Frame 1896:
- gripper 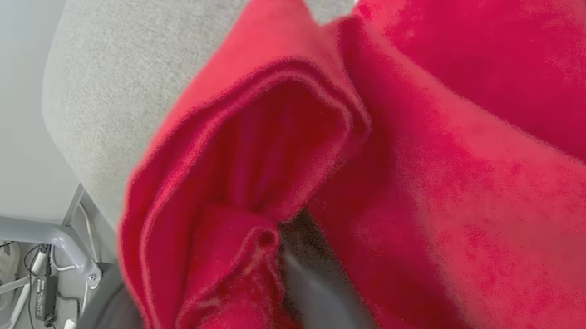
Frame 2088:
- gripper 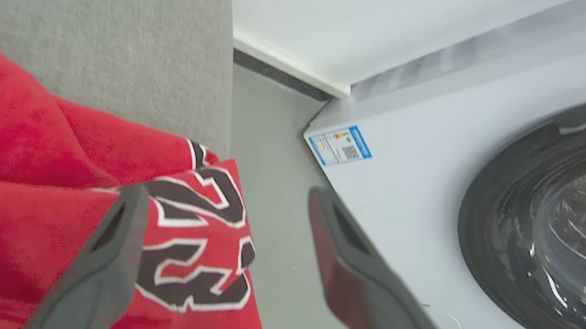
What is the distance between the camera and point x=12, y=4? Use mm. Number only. 154
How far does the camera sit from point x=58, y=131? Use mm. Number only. 139
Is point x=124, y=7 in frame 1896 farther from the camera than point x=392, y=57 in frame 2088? No.
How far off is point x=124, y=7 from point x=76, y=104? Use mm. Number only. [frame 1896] 89
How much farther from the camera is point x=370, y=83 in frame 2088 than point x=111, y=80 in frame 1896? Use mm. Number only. 496
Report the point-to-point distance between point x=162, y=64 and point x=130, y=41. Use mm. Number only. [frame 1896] 53
